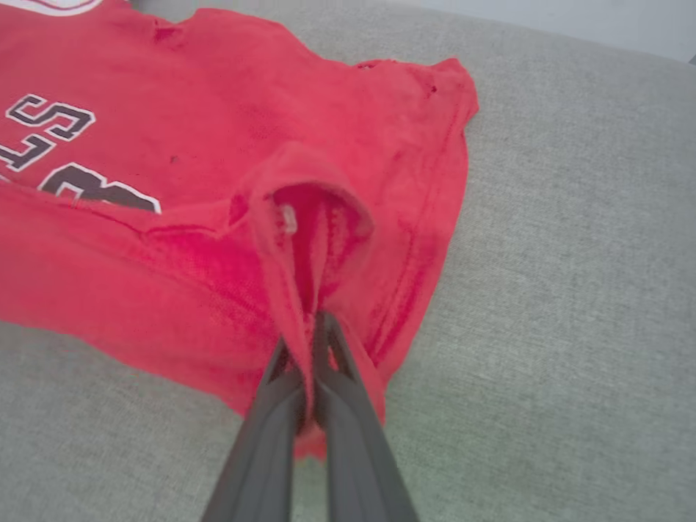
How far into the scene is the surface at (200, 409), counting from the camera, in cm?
approximately 15.6cm
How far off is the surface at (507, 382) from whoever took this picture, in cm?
approximately 16.4cm
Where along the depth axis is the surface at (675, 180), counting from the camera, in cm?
approximately 21.6cm
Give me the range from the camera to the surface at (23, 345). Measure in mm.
approximately 163mm
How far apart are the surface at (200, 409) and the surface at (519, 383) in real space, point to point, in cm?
approximately 14.0cm
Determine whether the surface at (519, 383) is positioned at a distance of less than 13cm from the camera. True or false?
false
